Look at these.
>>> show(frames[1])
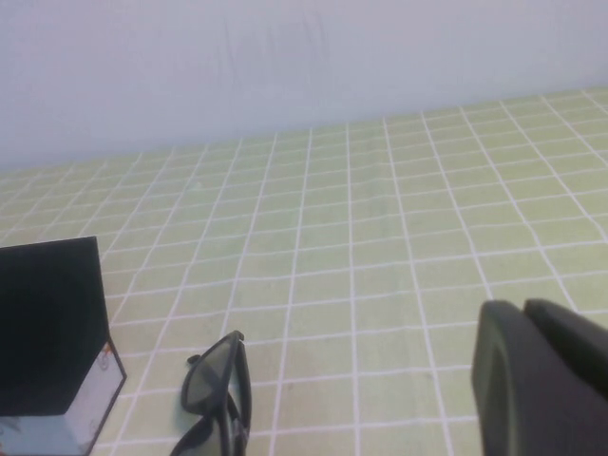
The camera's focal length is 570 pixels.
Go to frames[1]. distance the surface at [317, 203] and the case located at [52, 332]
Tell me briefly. 272 mm
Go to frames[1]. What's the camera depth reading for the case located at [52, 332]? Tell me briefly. 383 mm, roughly.
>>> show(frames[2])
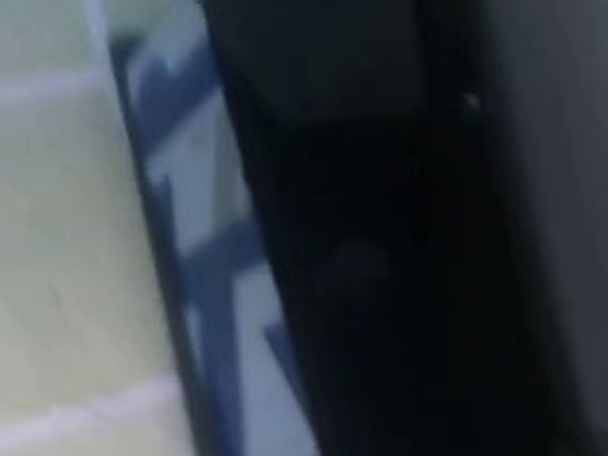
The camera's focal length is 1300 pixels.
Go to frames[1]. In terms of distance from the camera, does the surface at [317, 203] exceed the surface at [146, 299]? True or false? True.
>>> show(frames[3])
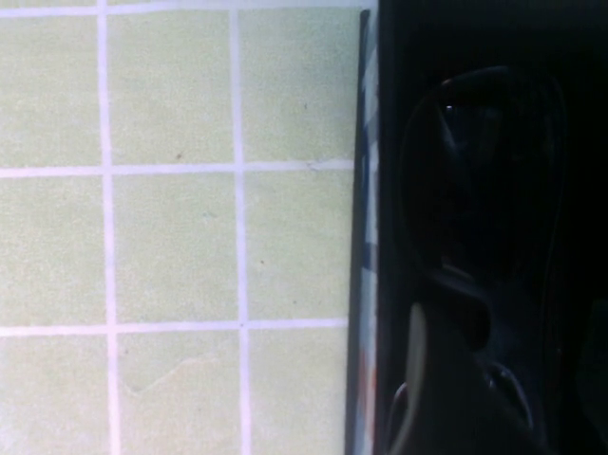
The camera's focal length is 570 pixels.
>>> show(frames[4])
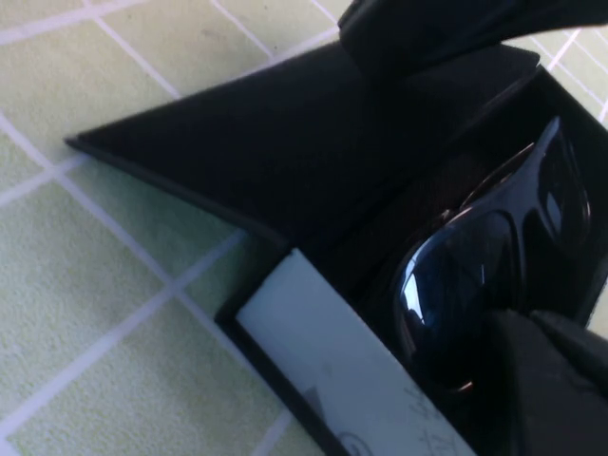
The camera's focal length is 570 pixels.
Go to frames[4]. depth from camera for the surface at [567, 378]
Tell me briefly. Maybe 86 mm.
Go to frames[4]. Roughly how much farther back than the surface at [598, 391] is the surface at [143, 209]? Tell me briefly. Around 56 mm deeper.
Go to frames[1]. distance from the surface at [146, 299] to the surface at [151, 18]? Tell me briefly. Around 387 mm, point to point.
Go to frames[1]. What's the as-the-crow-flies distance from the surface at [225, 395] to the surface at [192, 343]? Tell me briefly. Looks like 92 mm.
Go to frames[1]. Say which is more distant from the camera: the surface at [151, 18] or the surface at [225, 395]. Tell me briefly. Farther: the surface at [151, 18]
